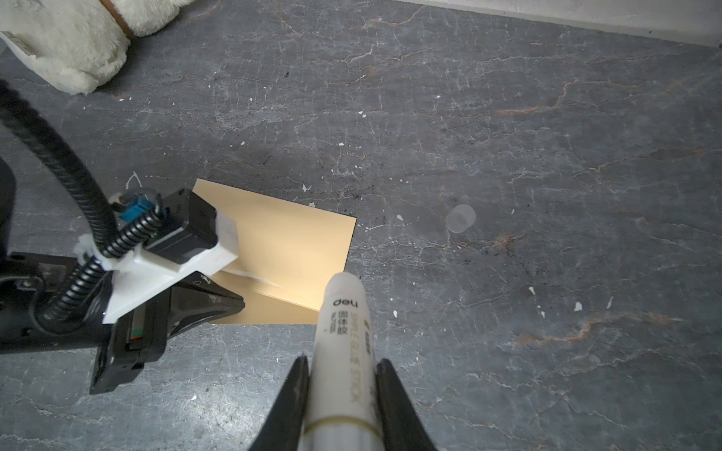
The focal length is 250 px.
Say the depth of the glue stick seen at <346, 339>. 9.6 centimetres
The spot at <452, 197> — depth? 31.2 centimetres
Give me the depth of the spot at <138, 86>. 39.2 centimetres
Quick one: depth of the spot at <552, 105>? 33.9 centimetres
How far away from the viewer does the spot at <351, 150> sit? 33.8 centimetres
